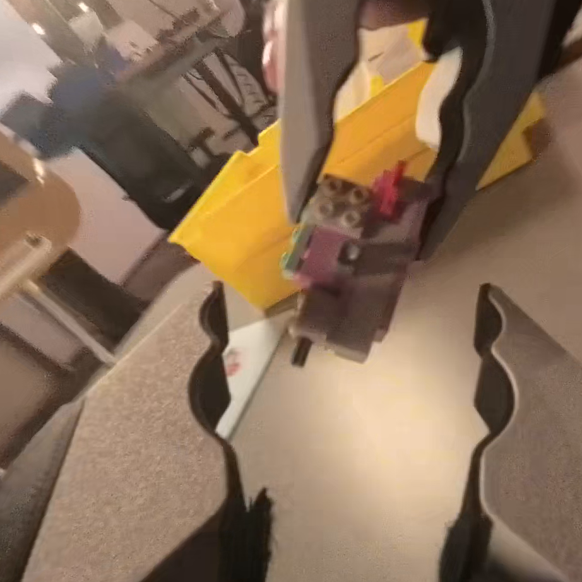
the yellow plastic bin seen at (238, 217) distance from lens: 418 mm
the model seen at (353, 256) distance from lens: 148 mm
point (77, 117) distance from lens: 2423 mm
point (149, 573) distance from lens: 63 mm
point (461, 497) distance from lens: 189 mm
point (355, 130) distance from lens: 362 mm
